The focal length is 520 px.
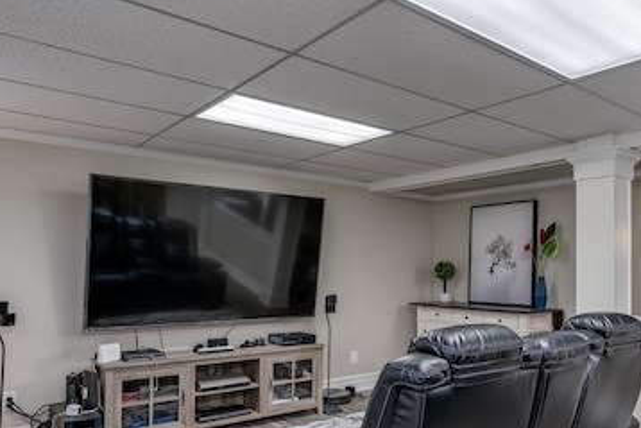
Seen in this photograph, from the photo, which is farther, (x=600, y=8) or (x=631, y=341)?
(x=631, y=341)

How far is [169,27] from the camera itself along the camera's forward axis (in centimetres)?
221

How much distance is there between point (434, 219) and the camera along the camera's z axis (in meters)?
6.17

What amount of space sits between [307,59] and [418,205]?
384 centimetres

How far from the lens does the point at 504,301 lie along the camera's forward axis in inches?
199

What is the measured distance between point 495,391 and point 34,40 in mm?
2309

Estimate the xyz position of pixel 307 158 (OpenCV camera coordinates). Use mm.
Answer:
(-92, -455, 4531)

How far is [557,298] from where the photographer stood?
15.1ft

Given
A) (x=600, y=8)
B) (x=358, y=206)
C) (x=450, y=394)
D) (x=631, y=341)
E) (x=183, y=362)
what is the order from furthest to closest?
(x=358, y=206), (x=183, y=362), (x=631, y=341), (x=600, y=8), (x=450, y=394)

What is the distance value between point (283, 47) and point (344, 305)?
351cm

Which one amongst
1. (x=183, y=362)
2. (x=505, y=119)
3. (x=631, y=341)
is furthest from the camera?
(x=183, y=362)

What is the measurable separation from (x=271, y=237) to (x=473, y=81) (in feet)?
8.26

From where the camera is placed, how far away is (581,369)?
1942mm

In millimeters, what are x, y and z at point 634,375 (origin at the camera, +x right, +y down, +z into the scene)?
(1519, 777, 2283)

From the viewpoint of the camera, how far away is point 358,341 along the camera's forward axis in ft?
17.9

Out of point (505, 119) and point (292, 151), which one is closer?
point (505, 119)

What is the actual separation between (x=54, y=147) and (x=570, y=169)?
4063 mm

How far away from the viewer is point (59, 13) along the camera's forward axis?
212 centimetres

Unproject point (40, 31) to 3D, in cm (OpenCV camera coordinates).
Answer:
(-110, -71, 229)

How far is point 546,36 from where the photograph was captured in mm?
2122

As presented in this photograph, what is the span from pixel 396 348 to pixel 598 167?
10.3 ft

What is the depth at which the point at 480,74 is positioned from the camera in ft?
8.18
